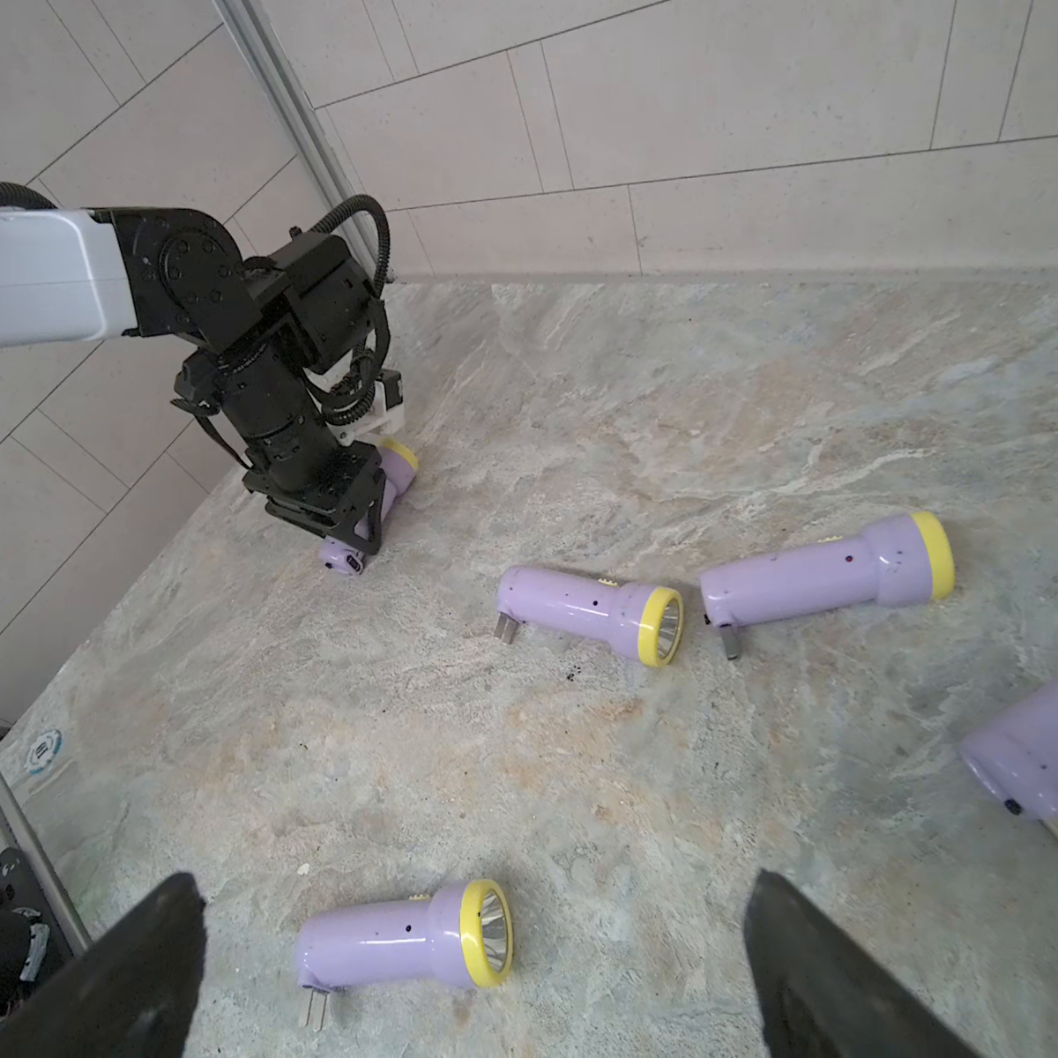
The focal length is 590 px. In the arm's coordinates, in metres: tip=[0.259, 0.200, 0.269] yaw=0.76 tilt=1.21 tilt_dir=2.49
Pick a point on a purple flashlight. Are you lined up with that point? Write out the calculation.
Purple flashlight: pixel (893, 567)
Where the gripper would land if lowered vertically: (683, 1038)
Offset right in the picture ~ 0.155 m
Offset up in the picture ~ 0.180 m
Picture right, in the arm's axes = (cos(yaw), sin(yaw)) = (cos(0.76), sin(0.76)) = (0.725, 0.689)
Picture up, in the arm's axes = (-sin(yaw), cos(yaw)) = (-0.689, 0.725)
Move = offset right * picture right + offset up * picture up = 0.155 * (0.725, 0.689) + 0.180 * (-0.689, 0.725) = (-0.012, 0.237) m
Goal = tip + move = (0.259, 0.200) + (-0.012, 0.237) = (0.247, 0.437) m
Distance to move = sqrt((-0.012)**2 + 0.237**2) = 0.237 m
Lined up (within 0.02 m)? 0.237 >= 0.02, so no
